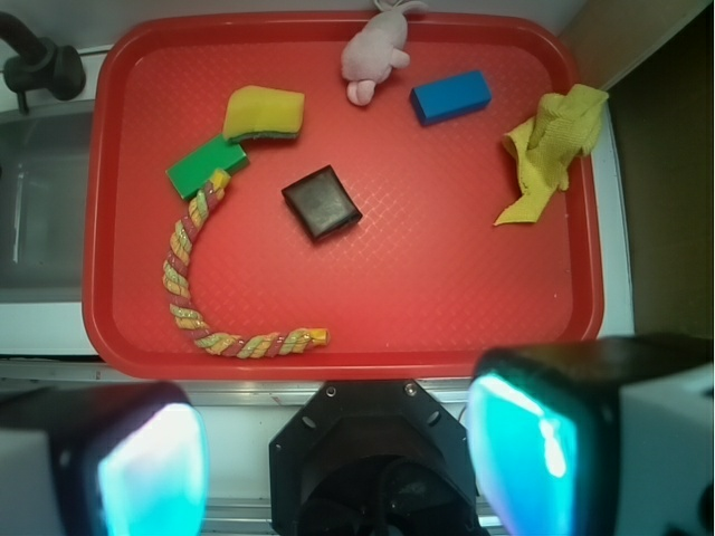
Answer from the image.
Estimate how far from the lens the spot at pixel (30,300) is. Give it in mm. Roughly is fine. 312 mm
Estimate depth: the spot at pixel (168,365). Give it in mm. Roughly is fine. 285 mm
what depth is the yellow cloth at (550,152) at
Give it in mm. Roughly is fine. 290 mm
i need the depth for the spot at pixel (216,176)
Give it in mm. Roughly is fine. 301 mm
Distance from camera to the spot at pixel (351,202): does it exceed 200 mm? Yep
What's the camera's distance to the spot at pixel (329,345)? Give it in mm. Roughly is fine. 303 mm
